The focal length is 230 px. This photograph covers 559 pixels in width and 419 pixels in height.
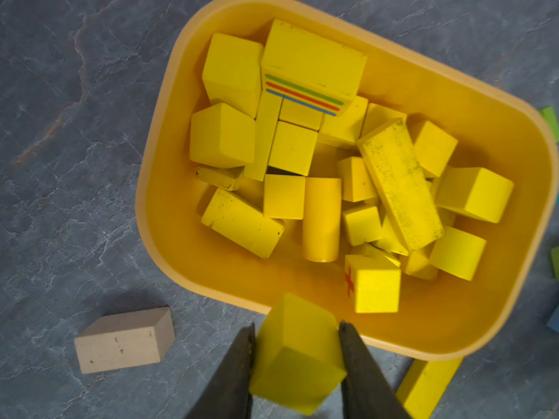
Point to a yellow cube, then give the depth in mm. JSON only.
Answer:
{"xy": [298, 365], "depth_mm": 73}

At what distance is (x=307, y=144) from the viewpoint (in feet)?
0.540

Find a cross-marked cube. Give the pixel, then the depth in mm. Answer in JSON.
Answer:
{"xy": [376, 288], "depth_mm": 150}

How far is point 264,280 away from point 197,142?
0.322 feet

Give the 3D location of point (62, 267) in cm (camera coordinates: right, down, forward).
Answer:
(-18.3, 4.6, 20.9)

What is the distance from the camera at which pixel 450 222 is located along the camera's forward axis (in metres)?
0.188

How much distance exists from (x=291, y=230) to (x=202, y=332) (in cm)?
11.9

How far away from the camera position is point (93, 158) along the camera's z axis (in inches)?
7.82

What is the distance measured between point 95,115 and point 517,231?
322 mm

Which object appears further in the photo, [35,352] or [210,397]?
[35,352]

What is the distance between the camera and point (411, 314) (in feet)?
0.578

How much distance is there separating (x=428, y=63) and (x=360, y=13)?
9.5cm

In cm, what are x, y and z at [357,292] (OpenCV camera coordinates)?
(5.1, 5.0, 15.1)

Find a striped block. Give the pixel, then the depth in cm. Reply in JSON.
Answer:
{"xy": [310, 68], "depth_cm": 13.4}

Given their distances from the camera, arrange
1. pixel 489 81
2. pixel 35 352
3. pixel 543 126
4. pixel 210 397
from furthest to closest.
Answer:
pixel 35 352, pixel 489 81, pixel 543 126, pixel 210 397

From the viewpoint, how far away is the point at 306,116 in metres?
0.163

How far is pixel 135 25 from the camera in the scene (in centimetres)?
18.7

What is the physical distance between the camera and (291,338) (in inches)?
2.93

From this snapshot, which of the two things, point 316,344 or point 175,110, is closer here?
point 316,344

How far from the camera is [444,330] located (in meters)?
0.166
